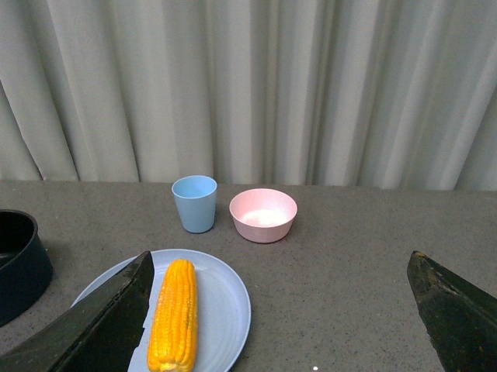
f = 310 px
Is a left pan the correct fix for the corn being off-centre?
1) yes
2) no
1
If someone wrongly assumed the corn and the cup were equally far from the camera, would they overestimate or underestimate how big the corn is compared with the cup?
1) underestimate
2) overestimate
2
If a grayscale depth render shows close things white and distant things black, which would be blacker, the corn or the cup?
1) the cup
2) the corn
1
